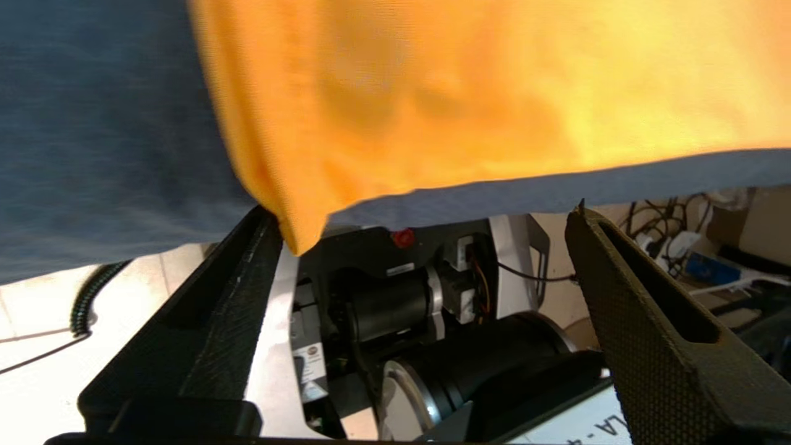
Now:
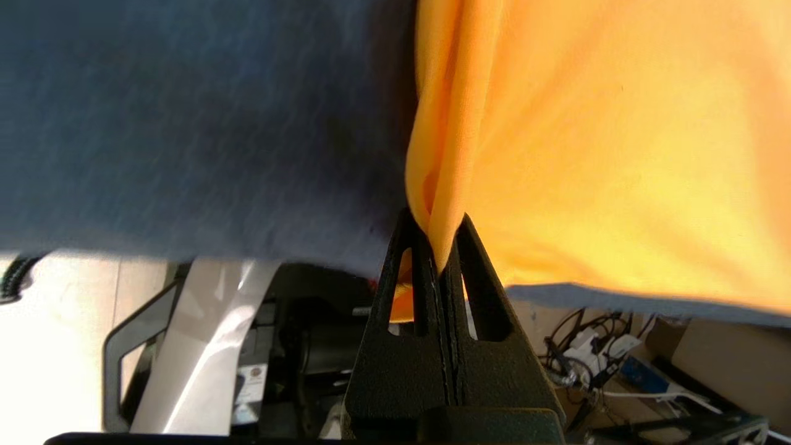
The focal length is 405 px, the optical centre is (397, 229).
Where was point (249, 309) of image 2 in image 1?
[289, 295]
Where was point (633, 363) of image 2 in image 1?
[698, 259]
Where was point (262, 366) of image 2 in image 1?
[316, 344]
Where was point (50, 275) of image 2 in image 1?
[110, 307]
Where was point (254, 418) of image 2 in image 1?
[324, 392]
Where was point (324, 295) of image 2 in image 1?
[353, 263]
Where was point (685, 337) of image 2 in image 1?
[748, 220]
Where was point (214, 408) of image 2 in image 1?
[282, 391]
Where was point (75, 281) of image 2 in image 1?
[132, 307]
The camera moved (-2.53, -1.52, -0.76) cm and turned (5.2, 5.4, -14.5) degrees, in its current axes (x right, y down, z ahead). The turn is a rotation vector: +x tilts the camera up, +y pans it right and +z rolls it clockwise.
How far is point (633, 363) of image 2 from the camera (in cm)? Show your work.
In image 1: (698, 259)
Lens distortion: small
Without the rotation = (698, 259) rotated by (-5.2, -5.4, 14.5) degrees = (627, 360)
Shift in x = 627 - 633 = -6 px, too small to triangulate
Depth ~ 134.7 cm
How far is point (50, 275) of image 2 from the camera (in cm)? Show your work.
In image 1: (110, 307)
Lens distortion: small
Without the rotation = (110, 307) rotated by (-5.2, -5.4, 14.5) degrees = (27, 266)
Shift in x = 27 - 50 = -23 px
Pixels from centre = 27 - 397 = -370 px
Depth = (focal length * move right - pixels from centre * move ahead) / shift = (405 * (-2.53) - (-370) * (-0.76)) / (-23) = (-1024.65 - 281.2) / (-23) = -1305.85 / (-23) = 56.8 cm
